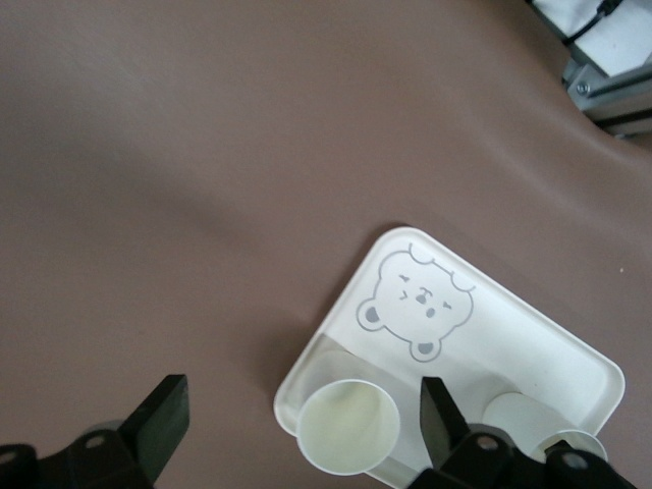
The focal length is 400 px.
Quick one: depth of the spot at (467, 121)?
Answer: 14.0 in
depth of the spot at (589, 357)
Answer: 15.8 in
What is the true 3D distance from the spot at (589, 357) to the spot at (564, 169)?
Answer: 7.6 in
Which of the spot at (29, 154) or the spot at (567, 338) is the shorter distance from the camera?
Answer: the spot at (29, 154)
The spot at (564, 169) — depth?
Answer: 14.7 in
